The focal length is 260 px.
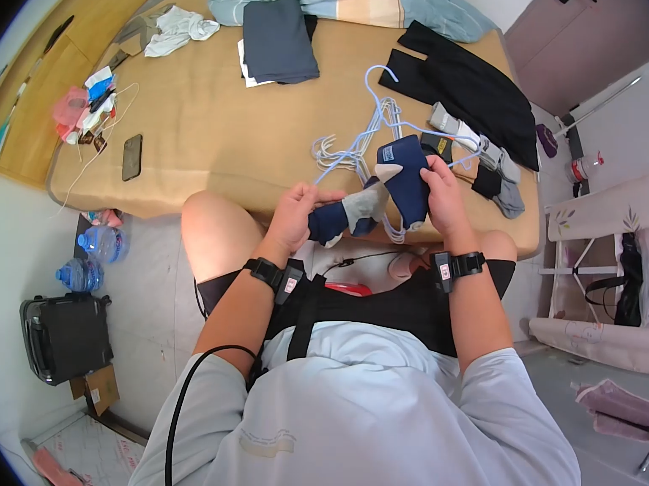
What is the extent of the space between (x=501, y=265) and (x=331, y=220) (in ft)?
1.347

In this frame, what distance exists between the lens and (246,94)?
644 mm

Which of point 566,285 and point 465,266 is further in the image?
point 566,285

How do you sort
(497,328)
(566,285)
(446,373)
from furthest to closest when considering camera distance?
(566,285), (446,373), (497,328)

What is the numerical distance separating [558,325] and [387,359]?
97.3cm

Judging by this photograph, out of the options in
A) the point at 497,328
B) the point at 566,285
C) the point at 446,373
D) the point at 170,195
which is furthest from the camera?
the point at 566,285

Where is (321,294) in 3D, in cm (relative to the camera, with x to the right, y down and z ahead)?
(-0.7, 10.5, 52.1)

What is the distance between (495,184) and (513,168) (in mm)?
113

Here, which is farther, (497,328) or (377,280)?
(377,280)

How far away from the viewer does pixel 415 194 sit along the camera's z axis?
0.412 meters

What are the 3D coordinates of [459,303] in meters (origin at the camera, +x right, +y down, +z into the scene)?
(0.223, 0.101, 0.380)

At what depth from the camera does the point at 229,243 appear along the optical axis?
47.6cm

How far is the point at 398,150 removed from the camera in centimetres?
42.1

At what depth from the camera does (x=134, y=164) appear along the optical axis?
1.936 feet

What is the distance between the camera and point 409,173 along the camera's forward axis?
0.408 m

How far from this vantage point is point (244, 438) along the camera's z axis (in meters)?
0.206

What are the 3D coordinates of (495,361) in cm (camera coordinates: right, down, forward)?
(26.0, 18.4, 30.4)

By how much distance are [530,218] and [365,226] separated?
554mm

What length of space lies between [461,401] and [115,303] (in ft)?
4.512

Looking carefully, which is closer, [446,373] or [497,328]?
[497,328]

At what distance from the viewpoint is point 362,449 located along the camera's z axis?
0.203 metres

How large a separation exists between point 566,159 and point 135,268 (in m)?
2.507

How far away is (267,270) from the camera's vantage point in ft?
1.399
